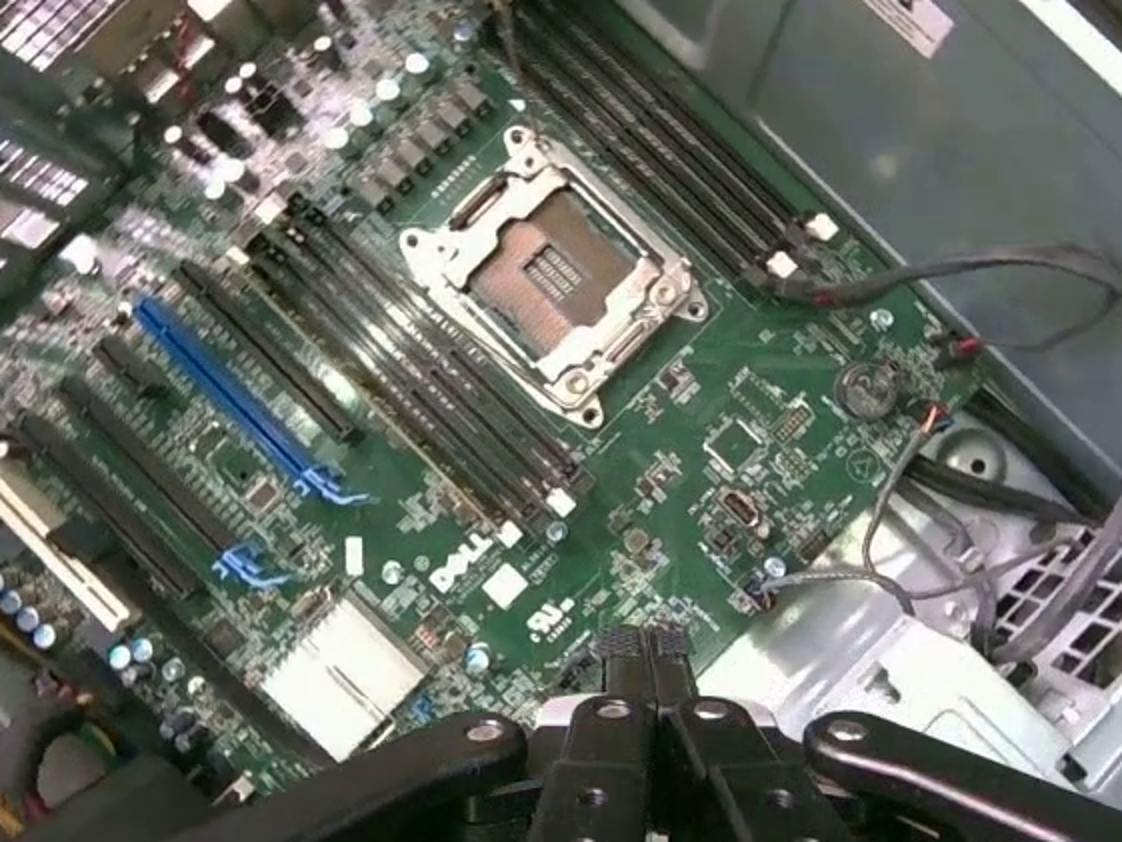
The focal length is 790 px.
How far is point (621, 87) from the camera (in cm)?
29.7
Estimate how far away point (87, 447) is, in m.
0.293
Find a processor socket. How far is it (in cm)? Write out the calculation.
Position in the image: (543, 263)
Edge pixels: (471, 194), (633, 351)
Span in pixels = √((633 − 471)² + (351 − 194)²) = 226 px
Actual span ≈ 8.4 cm
Depth = focal length × actual span / span in pixels = 790 × 8.4 / 226 = 29.4 cm
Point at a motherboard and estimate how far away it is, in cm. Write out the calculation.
Position in the image: (415, 389)
Edge pixels: (149, 710), (717, 103)
Span in pixels = √((717 − 149)² + (710 − 103)²) = 831 px
Actual span ≈ 31.1 cm
Depth = focal length × actual span / span in pixels = 790 × 31.1 / 831 = 29.6 cm
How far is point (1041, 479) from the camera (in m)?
0.312
